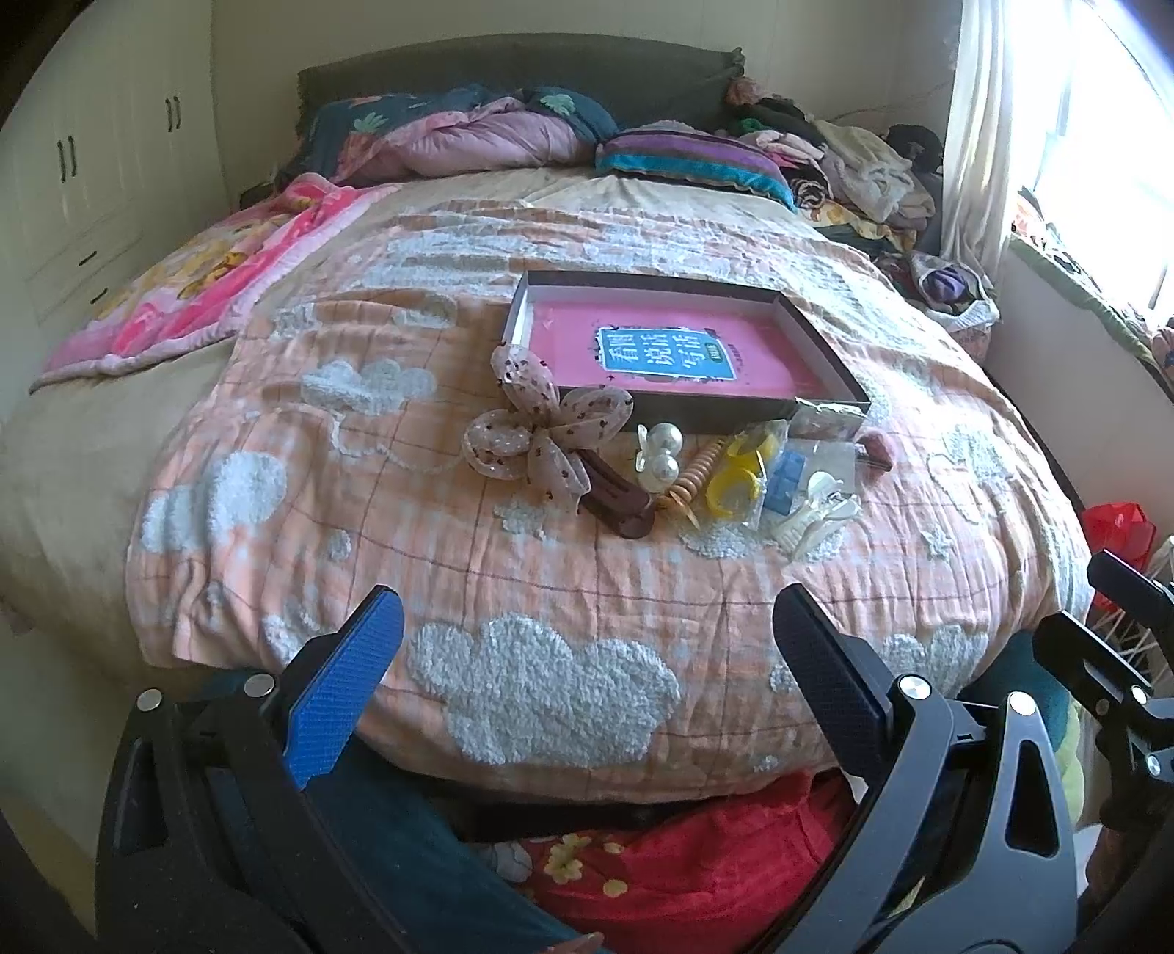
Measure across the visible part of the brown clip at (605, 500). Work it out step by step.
Real size: about 3.1 cm
Edge pixels: (594, 515), (624, 478)
Size in the image = sqrt((624 - 594)^2 + (515 - 478)^2) = 48 px
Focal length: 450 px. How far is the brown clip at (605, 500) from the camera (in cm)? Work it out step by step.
Depth = focal length * real size / size in the image = 450 * 3.1 / 48 = 29.1 cm
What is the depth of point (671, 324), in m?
0.453
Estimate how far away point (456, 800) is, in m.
0.252
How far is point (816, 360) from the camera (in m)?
0.407
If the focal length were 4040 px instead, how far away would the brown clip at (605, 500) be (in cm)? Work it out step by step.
Depth = focal length * real size / size in the image = 4040 * 3.1 / 48 = 260.9 cm
